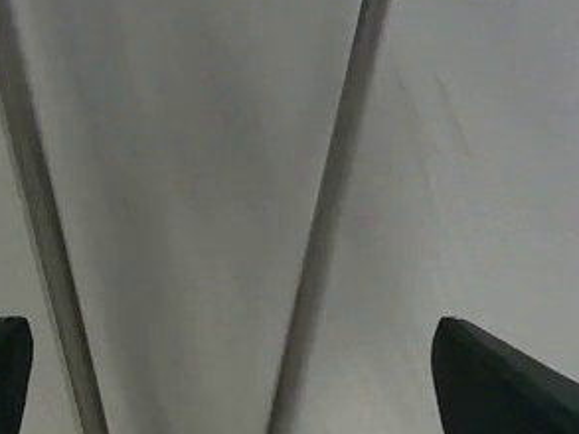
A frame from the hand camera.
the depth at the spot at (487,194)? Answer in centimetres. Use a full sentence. Along the camera's viewing axis, the spot at (487,194) is 21.1 cm out.
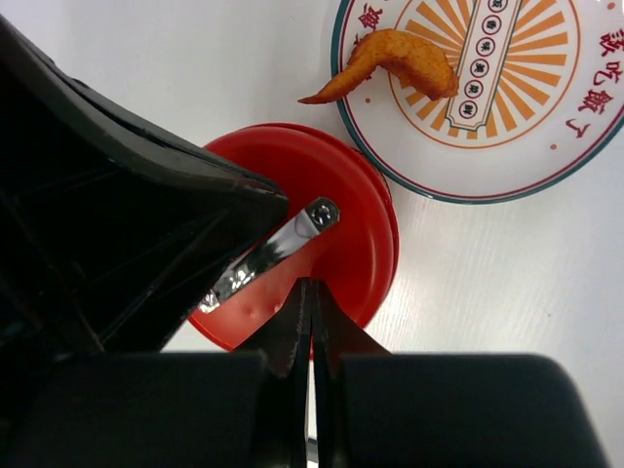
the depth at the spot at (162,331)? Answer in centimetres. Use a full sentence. Along the camera's viewing axis, the spot at (162,331) is 11.0 cm out.
